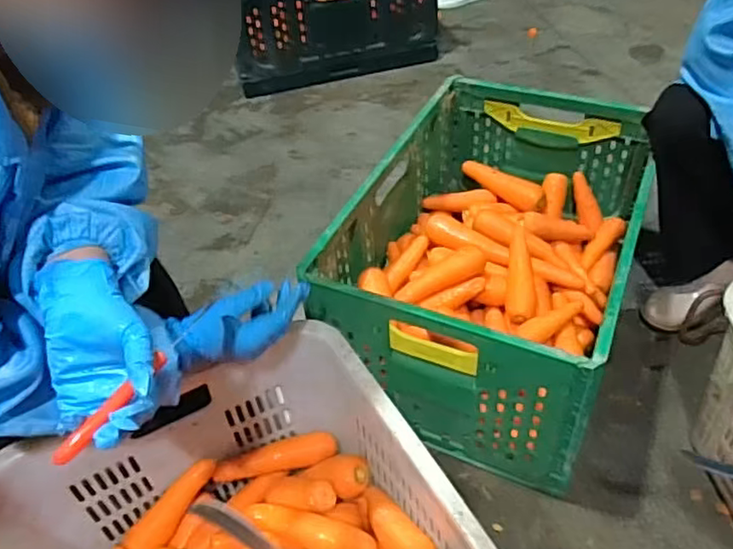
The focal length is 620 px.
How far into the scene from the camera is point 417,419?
36.13 inches

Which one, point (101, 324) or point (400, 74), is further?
point (400, 74)

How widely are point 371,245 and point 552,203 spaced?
16.14 inches

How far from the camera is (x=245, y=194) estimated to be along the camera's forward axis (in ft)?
4.811

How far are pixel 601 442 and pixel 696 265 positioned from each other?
13.34 inches

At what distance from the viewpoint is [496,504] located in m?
0.879

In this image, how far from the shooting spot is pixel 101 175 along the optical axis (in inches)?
24.75

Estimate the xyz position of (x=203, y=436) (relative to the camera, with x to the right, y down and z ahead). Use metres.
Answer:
(-0.205, 0.204, 0.786)

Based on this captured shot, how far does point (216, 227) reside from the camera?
139.7cm

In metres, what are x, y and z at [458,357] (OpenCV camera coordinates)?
(0.118, 0.107, 0.803)

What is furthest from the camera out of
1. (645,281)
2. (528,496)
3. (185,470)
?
(645,281)

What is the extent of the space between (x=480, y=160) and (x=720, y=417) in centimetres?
66.8

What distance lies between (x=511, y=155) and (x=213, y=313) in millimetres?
793

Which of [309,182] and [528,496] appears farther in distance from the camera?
[309,182]

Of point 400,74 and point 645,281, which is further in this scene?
point 400,74

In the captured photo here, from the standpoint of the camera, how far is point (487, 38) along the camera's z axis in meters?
2.107

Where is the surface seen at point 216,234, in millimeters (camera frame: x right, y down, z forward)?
(-330, -87, 1379)

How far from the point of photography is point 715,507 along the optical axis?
0.856 meters

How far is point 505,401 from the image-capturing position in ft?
2.598

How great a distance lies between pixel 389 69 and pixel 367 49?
0.101 m

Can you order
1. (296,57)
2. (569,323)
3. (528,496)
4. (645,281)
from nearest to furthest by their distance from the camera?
(528,496) < (569,323) < (645,281) < (296,57)

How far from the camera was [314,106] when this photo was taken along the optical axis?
177.1 cm

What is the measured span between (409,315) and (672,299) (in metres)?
0.557
